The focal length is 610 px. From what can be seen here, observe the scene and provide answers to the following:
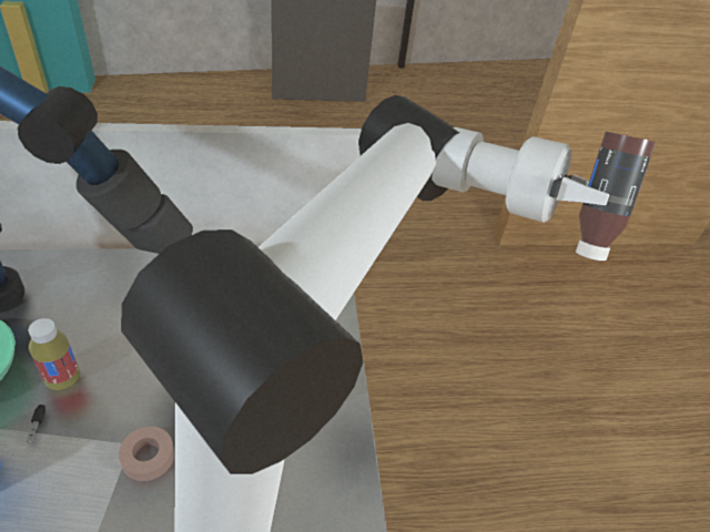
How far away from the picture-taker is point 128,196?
2.199 feet

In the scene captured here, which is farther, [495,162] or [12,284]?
[12,284]

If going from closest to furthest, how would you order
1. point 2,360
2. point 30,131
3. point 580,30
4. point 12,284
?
point 30,131 < point 2,360 < point 12,284 < point 580,30

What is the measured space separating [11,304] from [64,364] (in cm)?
18.5

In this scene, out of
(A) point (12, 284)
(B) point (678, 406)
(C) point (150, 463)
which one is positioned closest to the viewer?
(C) point (150, 463)

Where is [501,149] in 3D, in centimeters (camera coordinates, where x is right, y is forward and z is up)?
(15.2, 63.3, 12.1)

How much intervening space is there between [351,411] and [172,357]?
23.14 inches

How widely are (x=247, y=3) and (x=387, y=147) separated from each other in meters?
2.419

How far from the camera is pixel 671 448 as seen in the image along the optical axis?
1621 mm

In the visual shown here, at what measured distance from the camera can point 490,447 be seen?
1.577 metres

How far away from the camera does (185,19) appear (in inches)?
104.78

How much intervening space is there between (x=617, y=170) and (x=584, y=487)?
1.187m

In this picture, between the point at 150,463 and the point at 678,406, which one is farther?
the point at 678,406

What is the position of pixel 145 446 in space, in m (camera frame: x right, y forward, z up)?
(-0.266, 0.778, -0.229)

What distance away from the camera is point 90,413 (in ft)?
2.636

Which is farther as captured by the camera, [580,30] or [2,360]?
[580,30]

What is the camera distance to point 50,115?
1.910 ft

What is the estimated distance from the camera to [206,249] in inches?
11.88

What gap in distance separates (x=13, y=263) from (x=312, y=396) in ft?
2.850

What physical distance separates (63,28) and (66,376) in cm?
208.8

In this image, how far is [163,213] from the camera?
0.709 meters

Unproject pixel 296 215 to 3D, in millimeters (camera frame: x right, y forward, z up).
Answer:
(-39, 404, 33)

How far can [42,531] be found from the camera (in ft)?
2.275
